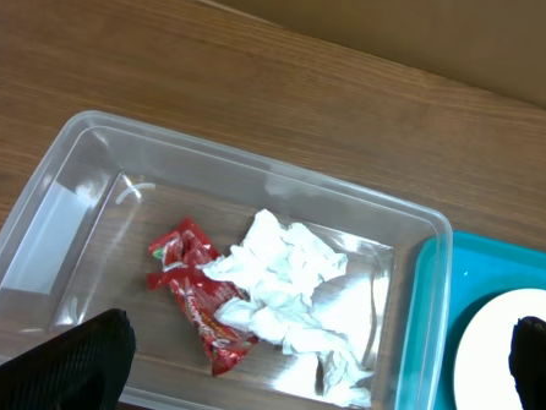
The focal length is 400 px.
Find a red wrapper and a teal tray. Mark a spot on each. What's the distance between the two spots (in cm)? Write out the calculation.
Red wrapper: pixel (184, 250), depth: about 35.3 cm
Teal tray: pixel (497, 267), depth: about 43.3 cm
Offset in the image plane: about 31.6 cm
Depth offset = 43.3 - 35.3 = 8.0 cm
Straight-line distance = sqrt(offset in the image plane^2 + depth offset^2) = sqrt(31.6^2 + 8.0^2) = 32.6 cm
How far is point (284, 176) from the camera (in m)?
0.328
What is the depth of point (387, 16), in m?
0.453
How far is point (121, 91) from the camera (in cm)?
42.5
